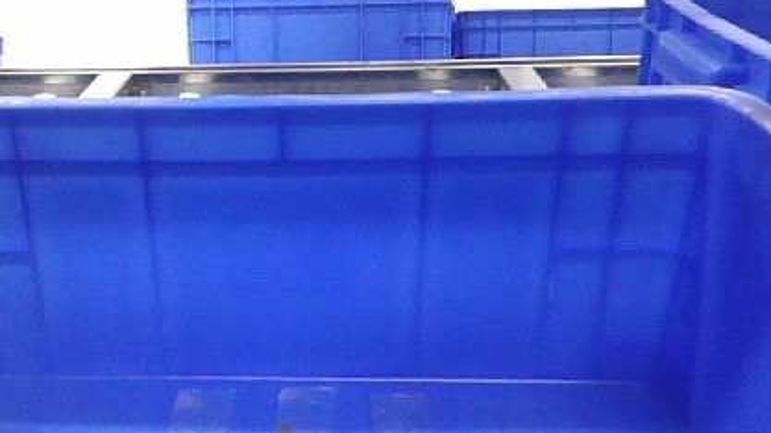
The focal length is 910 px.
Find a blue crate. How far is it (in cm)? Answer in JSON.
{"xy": [342, 23], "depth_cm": 147.3}
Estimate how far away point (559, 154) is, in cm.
43.9
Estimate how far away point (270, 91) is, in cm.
112.3
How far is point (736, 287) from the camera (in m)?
0.405
